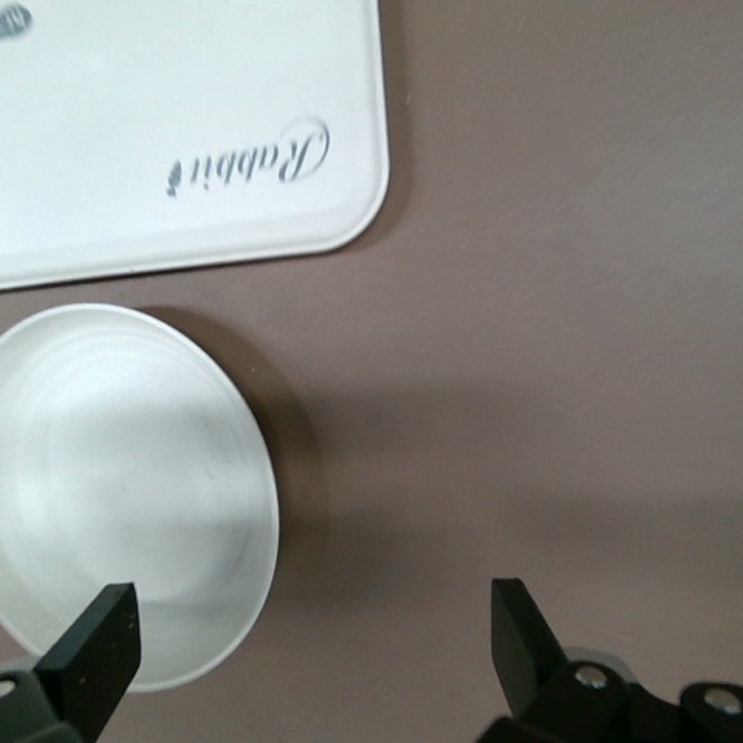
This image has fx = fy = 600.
If the camera panned right, would the round cream plate near column 112, row 488's distance from the centre of the view grow?
Yes
If we cropped this photo down to only its right half, would the round cream plate near column 112, row 488 still be in it?
No
I want a half-size crop that excludes the part of the rectangular tray near column 121, row 140. Which half do I discard, right or left?
Left
Which direction of camera yaw, left or right, would take the rectangular tray near column 121, row 140 farther from the middle of the image?
Right
